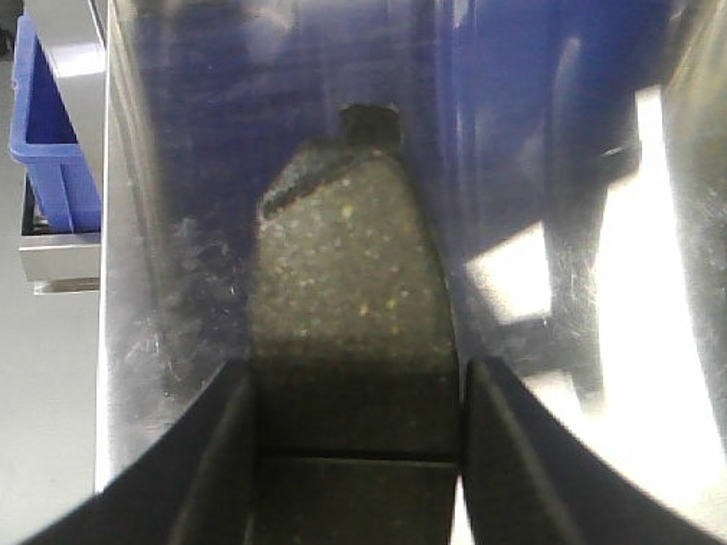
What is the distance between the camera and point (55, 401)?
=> Looks like 45.9 inches.
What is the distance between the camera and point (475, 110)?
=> Looks like 17.3 inches.
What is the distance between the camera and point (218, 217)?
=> Looks like 15.0 inches.
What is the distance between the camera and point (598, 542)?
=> Looks like 2.7 inches.
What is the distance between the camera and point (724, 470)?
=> Looks like 12.6 inches.
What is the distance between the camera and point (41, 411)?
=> Looks like 45.6 inches.
